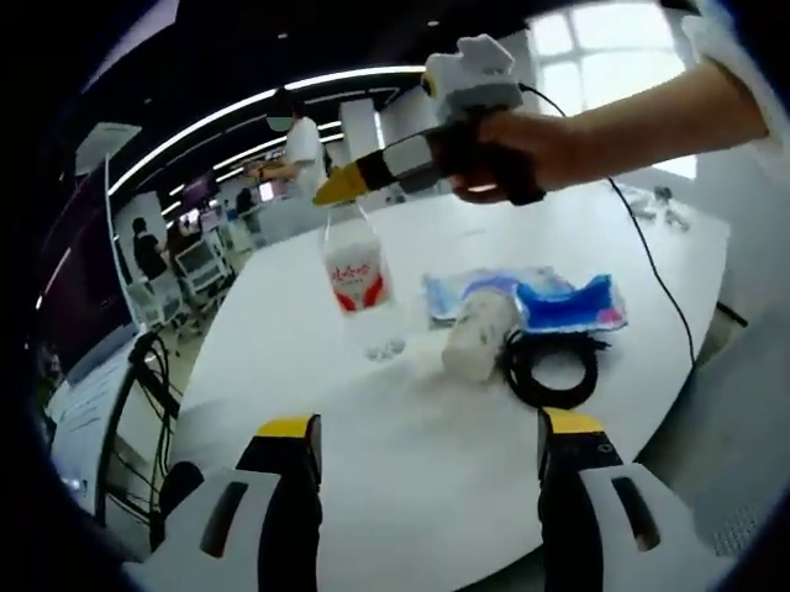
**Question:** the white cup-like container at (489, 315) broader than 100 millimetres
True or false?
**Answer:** false

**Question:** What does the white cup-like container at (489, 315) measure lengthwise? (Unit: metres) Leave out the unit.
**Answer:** 0.098

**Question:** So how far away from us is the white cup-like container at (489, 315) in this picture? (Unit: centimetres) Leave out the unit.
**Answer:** 25.7

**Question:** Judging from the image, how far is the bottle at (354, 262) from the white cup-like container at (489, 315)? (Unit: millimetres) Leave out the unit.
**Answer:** 139

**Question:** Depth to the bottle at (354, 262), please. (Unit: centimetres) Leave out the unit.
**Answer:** 20.6

